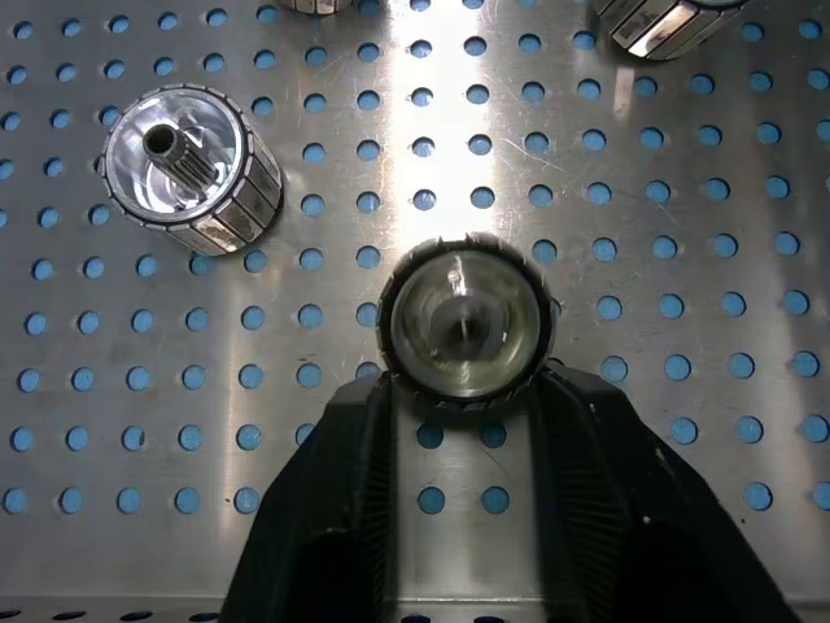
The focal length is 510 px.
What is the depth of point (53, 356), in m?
0.129
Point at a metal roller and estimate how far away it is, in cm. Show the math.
Location: (188, 171)
Opposite edges: (127, 216), (252, 131)
Size in the image = √((252 - 127)² + (216 - 131)²) = 151 px
True size ≈ 3.4 cm
Depth = focal length × true size / size in the image = 510 × 3.4 / 151 = 11.5 cm
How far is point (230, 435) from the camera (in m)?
0.122
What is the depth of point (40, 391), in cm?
12.8
